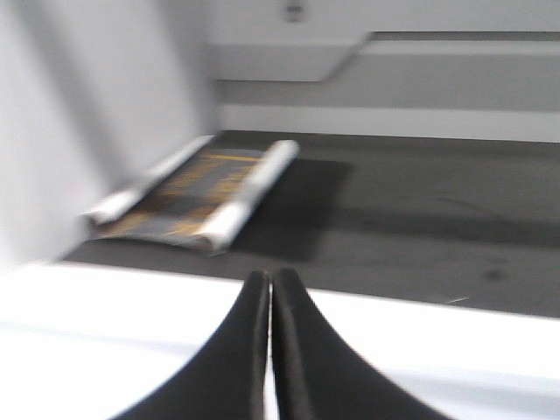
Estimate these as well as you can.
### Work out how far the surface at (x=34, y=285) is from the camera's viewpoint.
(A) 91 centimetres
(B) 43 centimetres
(B)

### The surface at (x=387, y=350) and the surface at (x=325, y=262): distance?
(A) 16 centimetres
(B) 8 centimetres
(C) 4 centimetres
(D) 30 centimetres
(A)

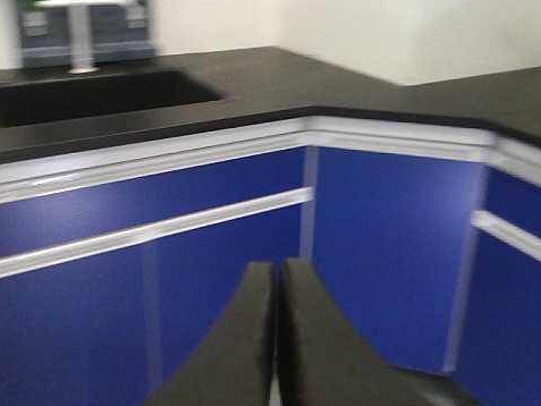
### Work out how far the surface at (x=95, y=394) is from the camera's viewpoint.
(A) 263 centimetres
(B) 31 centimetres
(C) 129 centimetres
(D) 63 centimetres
(C)

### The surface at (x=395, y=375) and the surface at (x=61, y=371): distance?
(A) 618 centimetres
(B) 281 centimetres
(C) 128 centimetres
(C)

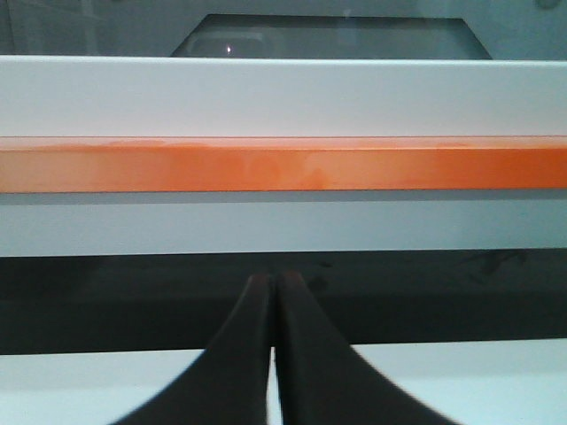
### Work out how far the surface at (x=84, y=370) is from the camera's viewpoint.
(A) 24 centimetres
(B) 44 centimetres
(A)

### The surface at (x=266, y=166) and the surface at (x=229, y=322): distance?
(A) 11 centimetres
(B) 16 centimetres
(A)

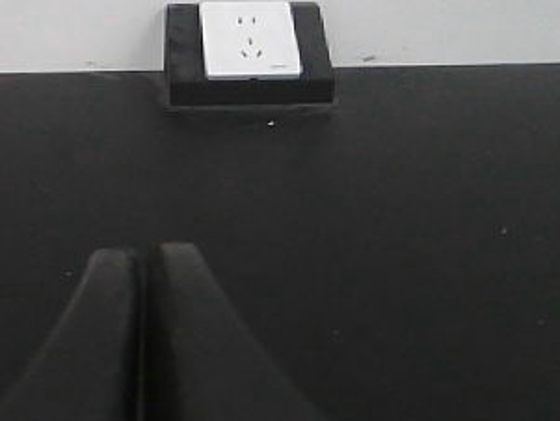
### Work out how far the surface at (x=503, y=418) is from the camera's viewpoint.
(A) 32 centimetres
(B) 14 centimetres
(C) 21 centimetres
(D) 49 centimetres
(D)

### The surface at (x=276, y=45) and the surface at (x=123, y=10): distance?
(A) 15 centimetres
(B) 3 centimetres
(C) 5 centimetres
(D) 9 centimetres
(A)

